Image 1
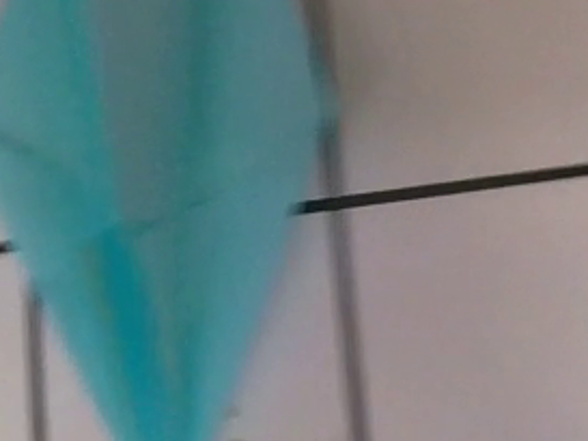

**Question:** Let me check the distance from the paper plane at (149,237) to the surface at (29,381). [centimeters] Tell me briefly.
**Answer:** That's roughly 6.5 cm.

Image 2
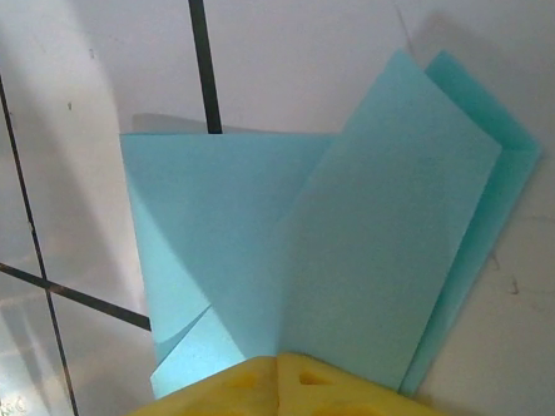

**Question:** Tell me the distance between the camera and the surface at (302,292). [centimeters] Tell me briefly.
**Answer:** The surface at (302,292) sits about 8.6 cm away.

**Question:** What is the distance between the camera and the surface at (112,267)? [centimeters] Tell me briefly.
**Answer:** I'd say 13.1 cm.

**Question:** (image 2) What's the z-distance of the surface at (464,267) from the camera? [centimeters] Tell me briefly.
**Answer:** Roughly 6.5 cm from the viewpoint.

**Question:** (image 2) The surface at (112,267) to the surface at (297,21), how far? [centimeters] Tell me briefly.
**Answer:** Around 8.7 cm.

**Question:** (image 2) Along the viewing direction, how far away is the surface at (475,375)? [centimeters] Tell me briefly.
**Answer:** Around 6.8 cm.

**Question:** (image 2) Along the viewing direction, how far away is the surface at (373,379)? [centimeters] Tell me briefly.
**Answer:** Roughly 8.0 cm from the viewpoint.

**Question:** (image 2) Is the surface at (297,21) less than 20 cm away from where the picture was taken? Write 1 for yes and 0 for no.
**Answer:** 1

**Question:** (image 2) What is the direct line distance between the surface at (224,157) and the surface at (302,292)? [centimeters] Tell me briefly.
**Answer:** Roughly 2.8 cm.

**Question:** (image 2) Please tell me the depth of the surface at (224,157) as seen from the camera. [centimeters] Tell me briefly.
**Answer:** About 9.0 cm from the camera.

